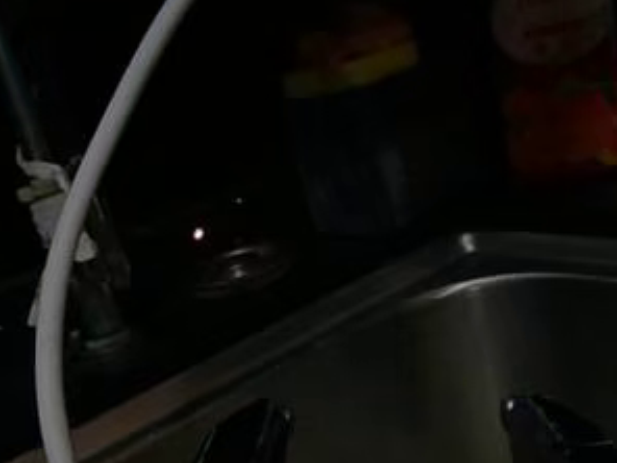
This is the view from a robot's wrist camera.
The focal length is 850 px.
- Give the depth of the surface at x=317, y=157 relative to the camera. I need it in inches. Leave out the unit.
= 22.6
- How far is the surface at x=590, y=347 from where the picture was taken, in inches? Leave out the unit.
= 19.7
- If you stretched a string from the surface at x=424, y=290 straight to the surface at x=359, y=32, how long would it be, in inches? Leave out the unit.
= 6.8
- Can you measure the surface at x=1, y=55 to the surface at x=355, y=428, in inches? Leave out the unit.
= 11.1
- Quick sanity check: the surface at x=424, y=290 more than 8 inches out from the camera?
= yes
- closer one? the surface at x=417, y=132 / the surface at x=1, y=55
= surface at x=1, y=55
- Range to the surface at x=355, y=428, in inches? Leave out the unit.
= 19.9
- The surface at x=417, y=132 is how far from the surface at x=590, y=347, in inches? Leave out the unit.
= 7.1
